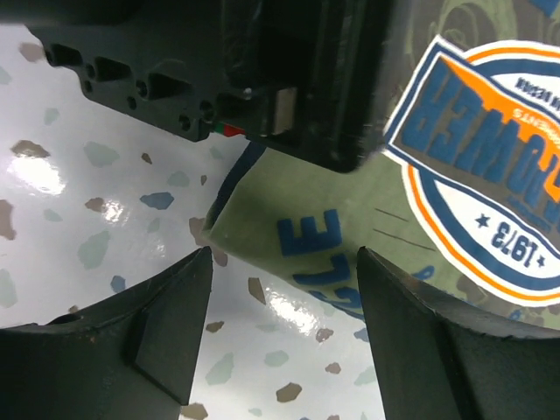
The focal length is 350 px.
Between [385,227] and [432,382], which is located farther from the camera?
[385,227]

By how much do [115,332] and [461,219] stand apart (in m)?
0.17

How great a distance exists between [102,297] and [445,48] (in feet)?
0.69

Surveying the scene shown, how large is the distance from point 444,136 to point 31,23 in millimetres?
162

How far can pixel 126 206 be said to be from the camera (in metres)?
0.17

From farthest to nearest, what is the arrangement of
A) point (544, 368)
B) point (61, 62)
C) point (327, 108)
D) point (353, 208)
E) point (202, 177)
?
point (202, 177), point (353, 208), point (61, 62), point (327, 108), point (544, 368)

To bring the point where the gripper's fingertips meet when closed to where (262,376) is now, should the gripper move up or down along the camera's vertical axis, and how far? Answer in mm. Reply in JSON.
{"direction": "down", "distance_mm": 78}

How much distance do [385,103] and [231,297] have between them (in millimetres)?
149

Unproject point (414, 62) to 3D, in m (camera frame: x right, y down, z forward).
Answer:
(0.060, -0.072, 0.161)

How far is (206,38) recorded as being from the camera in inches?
2.40

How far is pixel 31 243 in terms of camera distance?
0.17 m

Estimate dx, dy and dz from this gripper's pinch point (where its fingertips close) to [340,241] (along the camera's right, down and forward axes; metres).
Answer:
(0.025, -0.006, 0.000)

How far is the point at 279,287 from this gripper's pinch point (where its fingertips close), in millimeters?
52

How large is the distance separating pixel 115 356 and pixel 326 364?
6.61 inches

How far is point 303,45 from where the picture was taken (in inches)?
2.72

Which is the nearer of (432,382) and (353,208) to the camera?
(432,382)

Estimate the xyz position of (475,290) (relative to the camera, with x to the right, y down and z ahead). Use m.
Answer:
(0.104, 0.042, 0.189)

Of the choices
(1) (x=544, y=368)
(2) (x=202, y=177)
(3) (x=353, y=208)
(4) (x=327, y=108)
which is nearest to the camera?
(1) (x=544, y=368)

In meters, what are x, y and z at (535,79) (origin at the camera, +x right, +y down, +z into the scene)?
(0.126, -0.069, 0.171)

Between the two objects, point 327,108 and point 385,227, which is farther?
point 385,227

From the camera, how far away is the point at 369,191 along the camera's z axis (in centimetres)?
15.5

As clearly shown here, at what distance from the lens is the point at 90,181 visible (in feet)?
0.55

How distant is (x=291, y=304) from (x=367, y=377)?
0.07 metres

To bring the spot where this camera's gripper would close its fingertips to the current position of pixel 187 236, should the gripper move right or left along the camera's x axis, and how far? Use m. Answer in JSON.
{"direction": "left", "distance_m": 0.051}

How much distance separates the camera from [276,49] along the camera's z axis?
7.2 centimetres

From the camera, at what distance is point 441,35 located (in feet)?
0.53

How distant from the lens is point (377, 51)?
6.1 centimetres
